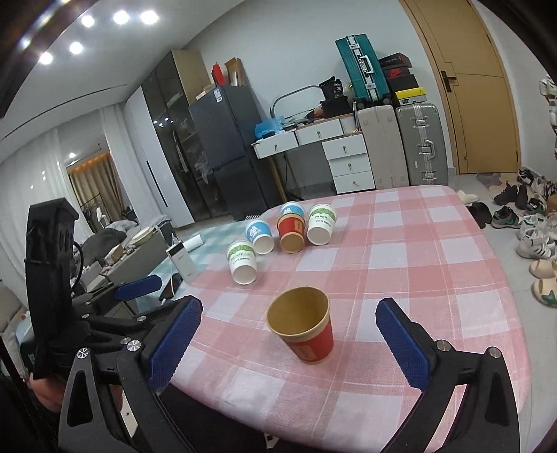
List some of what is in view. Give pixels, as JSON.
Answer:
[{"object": "red paper cup", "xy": [305, 326]}]

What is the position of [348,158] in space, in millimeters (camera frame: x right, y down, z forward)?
(515, -681, 1665)

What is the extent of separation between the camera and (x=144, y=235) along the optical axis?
3.559ft

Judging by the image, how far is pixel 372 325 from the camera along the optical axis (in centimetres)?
26.4

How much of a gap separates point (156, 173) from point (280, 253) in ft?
10.025

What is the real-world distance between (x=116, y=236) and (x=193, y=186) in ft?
4.266

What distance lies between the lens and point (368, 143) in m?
1.519

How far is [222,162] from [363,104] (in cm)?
150.2

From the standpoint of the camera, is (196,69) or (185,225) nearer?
(196,69)

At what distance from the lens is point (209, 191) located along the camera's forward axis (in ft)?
8.336

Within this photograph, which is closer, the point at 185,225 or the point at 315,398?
the point at 315,398

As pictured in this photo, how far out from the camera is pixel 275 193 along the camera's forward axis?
232.5 centimetres

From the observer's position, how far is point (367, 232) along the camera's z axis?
481mm

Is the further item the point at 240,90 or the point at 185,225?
the point at 185,225

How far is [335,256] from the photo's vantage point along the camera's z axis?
44.3 cm

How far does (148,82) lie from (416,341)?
3.492 meters

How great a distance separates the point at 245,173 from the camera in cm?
208.0

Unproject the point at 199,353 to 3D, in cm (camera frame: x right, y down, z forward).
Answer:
(-15.4, 19.9, 31.4)
